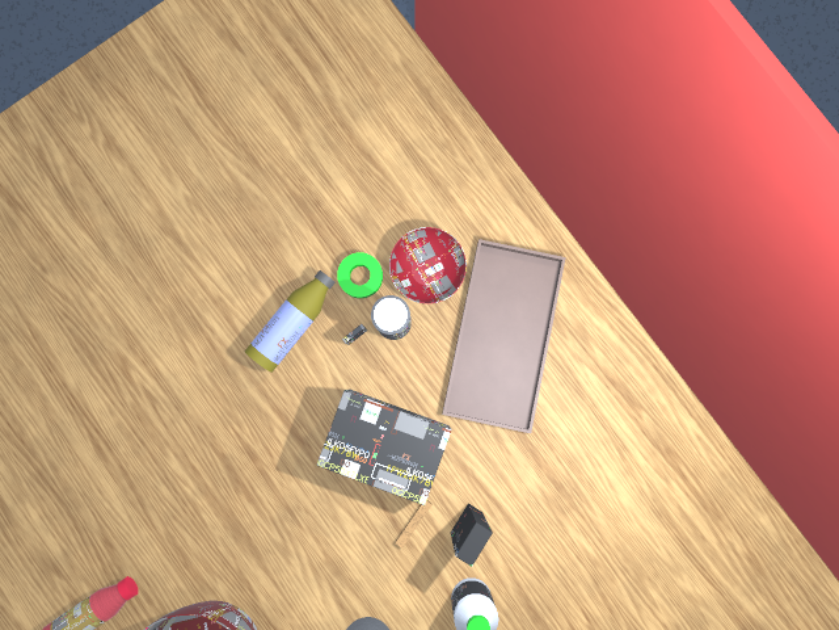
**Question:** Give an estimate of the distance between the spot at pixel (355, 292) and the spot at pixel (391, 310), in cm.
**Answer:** 13.5

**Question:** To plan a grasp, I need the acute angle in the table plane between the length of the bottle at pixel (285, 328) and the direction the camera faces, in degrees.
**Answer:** 38

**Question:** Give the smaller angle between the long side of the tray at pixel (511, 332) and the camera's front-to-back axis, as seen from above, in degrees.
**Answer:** 12

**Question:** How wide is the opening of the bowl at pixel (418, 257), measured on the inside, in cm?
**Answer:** 11.2

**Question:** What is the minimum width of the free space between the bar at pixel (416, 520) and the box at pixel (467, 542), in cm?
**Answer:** 4.5

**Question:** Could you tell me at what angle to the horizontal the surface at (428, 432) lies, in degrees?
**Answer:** 0

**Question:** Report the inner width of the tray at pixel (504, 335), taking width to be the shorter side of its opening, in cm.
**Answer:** 12.4

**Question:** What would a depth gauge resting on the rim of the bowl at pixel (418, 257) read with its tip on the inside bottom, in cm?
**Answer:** 4.1

